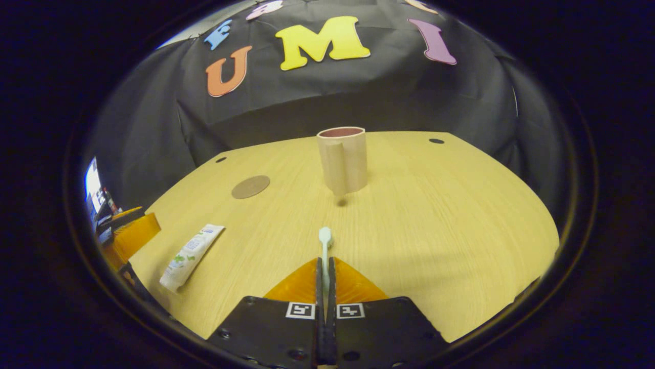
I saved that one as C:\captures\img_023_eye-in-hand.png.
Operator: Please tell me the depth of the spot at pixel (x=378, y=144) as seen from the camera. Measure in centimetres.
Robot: 48.1 cm
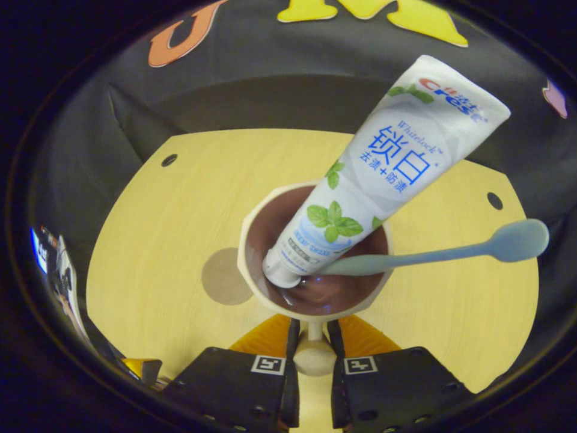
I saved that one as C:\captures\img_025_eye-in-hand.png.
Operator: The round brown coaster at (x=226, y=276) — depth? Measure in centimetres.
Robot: 19.8 cm
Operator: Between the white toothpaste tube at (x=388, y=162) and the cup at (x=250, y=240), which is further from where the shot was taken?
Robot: the cup
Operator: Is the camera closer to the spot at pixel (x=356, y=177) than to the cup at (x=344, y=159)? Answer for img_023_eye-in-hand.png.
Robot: nope
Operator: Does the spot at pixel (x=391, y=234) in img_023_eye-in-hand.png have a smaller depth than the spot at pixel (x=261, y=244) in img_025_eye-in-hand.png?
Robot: nope
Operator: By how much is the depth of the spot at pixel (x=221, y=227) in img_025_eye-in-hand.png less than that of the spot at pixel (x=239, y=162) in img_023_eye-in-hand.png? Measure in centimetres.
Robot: 30.0 cm
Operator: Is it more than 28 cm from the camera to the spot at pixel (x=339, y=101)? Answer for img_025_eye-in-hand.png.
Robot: yep
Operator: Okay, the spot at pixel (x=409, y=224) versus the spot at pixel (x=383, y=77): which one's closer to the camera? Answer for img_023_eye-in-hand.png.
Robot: the spot at pixel (x=409, y=224)
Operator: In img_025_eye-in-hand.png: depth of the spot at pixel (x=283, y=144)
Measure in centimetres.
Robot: 31.8 cm
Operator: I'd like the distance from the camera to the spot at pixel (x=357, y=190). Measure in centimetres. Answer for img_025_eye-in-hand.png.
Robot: 7.1 cm
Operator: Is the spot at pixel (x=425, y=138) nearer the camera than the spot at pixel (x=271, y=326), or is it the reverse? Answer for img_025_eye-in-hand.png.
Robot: the spot at pixel (x=425, y=138)
